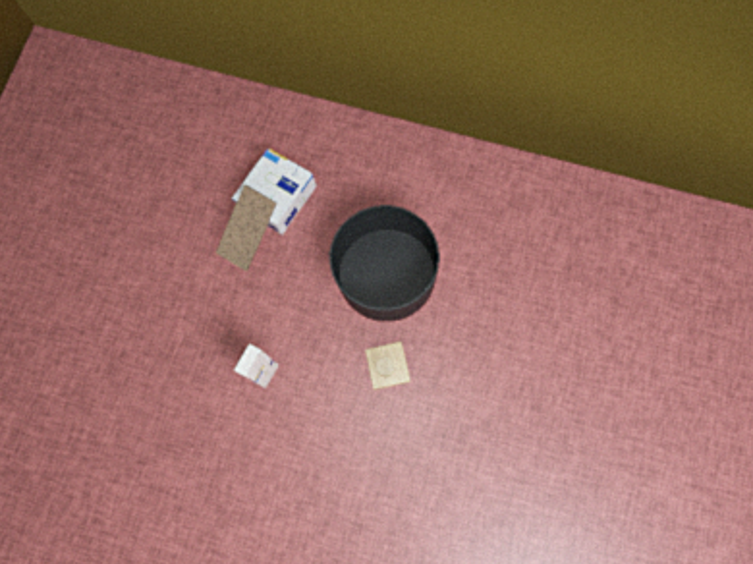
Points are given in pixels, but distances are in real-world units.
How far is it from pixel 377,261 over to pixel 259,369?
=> 25.7 centimeters.
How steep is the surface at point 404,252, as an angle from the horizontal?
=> 0 deg.
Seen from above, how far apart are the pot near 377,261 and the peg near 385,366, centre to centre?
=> 15.2 centimeters.
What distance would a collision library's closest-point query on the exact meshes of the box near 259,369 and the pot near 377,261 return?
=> 14.0 centimeters.
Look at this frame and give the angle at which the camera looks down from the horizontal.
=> 73 deg.
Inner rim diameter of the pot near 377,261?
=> 15.6 centimeters.
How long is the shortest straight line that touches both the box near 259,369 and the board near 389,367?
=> 13.6 centimeters.
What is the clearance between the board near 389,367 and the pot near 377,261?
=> 3.6 centimeters.
